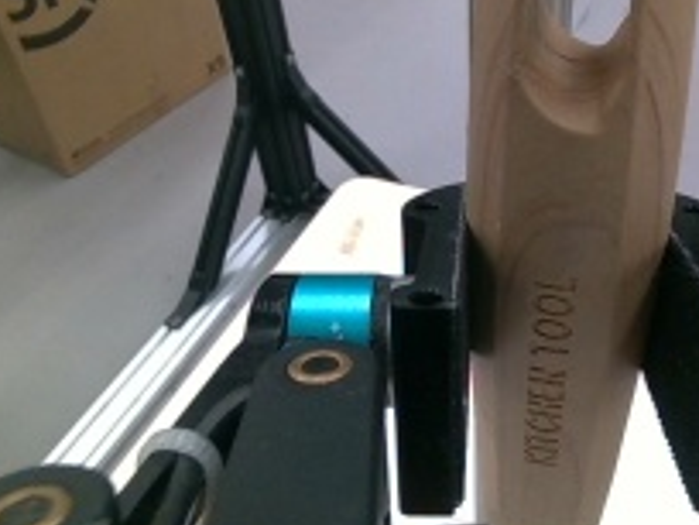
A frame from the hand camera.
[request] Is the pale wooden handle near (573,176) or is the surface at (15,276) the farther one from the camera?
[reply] I'd go with the surface at (15,276).
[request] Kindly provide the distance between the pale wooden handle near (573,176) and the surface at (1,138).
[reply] Estimated: 1.97 m.
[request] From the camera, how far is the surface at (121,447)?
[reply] The camera is 1.25 m from the surface at (121,447).
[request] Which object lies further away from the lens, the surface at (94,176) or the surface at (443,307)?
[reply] That would be the surface at (94,176).
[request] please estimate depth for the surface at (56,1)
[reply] Close to 1.57 m.
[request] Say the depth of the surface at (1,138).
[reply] Looks like 1.85 m.
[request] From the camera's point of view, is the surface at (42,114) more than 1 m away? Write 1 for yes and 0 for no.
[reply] 1
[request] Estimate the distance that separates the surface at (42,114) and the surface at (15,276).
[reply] About 0.34 m apart.
